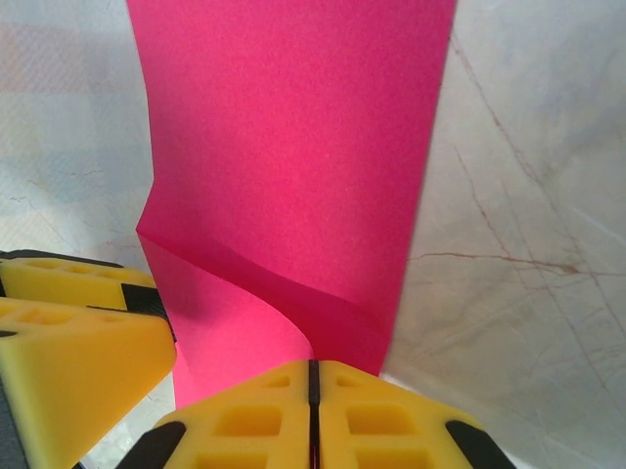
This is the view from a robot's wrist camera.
In this picture, how far from the camera is the paper at pixel (x=293, y=127), in metres?

0.092 m

Depth of pixel (x=19, y=181) from the viewer, in metres?

0.221 m

Farther one, pixel (x=485, y=347) or pixel (x=31, y=57)?

pixel (x=31, y=57)

I'd like to know how much farther pixel (x=450, y=383) is than pixel (x=558, y=153) from where the camera is. I need it in metres.

0.025 m

In this image, which is closer: pixel (x=126, y=26) or pixel (x=398, y=343)?

pixel (x=398, y=343)

How far are pixel (x=398, y=343) and the paper at pixel (x=293, y=127) from each other, in metres?

0.058 m

